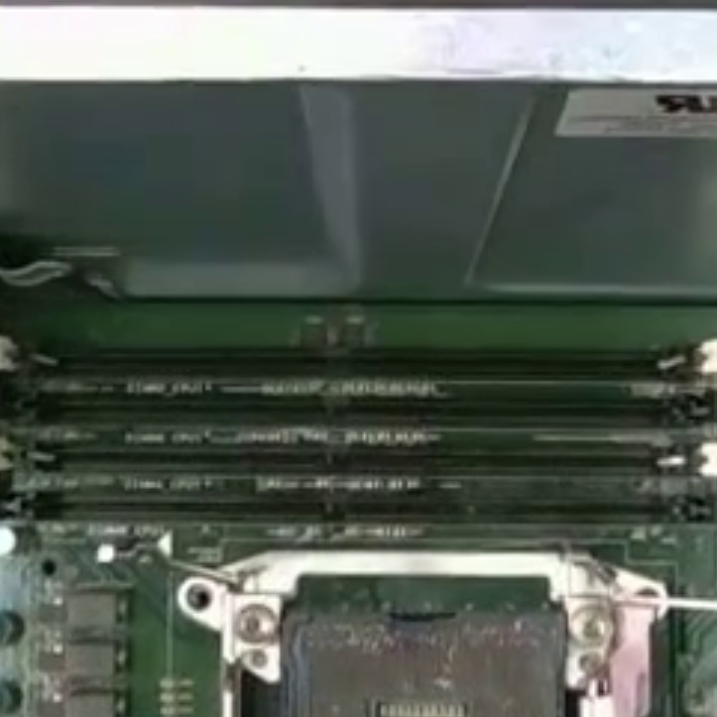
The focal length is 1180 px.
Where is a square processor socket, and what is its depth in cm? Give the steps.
Location: (400, 706)
Edges: (281, 706), (563, 706)
Apparent span = 563 - 281 = 282 px
Real span ≈ 5.9 cm
Depth = focal length × real span / apparent span = 1180 × 5.9 / 282 = 24.7 cm
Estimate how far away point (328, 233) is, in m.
0.204
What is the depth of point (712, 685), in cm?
25.1
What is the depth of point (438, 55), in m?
0.104
